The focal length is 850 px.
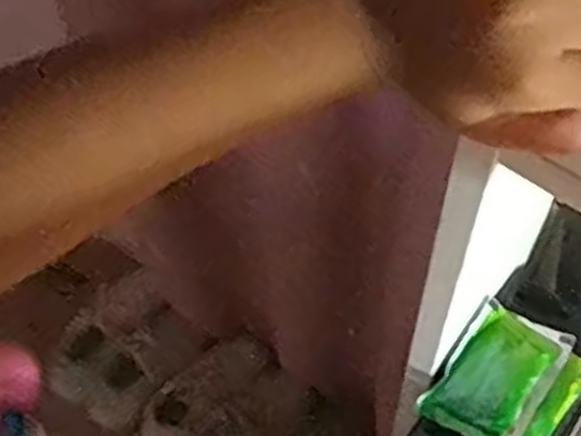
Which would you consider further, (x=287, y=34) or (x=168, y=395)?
(x=168, y=395)

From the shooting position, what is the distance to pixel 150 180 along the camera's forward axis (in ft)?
0.98

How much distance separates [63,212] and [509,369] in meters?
0.33

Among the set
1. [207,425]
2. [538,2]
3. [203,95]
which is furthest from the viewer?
[207,425]

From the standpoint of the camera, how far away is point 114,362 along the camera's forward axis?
1398 millimetres

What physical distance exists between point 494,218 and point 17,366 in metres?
0.74

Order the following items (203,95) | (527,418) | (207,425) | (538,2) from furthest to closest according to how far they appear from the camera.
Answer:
(207,425), (527,418), (203,95), (538,2)

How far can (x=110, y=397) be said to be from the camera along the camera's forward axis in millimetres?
1380

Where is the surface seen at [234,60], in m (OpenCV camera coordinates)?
(-0.018, -0.052, 0.288)

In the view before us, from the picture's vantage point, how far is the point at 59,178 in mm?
280

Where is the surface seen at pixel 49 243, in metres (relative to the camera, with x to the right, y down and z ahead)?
(-0.081, 0.009, 0.295)

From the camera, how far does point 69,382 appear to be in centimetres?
137.7

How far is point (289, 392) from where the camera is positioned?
137.6 centimetres

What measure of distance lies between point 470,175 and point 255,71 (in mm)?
112

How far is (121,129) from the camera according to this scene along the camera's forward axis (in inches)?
11.16

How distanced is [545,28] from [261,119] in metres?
0.10

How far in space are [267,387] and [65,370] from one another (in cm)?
32.3

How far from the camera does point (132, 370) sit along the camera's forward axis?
139.5 centimetres

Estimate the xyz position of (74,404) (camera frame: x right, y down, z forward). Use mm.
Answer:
(-345, 300, 1374)

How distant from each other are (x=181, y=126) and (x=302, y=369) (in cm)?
113.6

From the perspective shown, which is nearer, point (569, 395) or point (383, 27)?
point (383, 27)

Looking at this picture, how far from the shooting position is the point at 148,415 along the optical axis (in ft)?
4.51
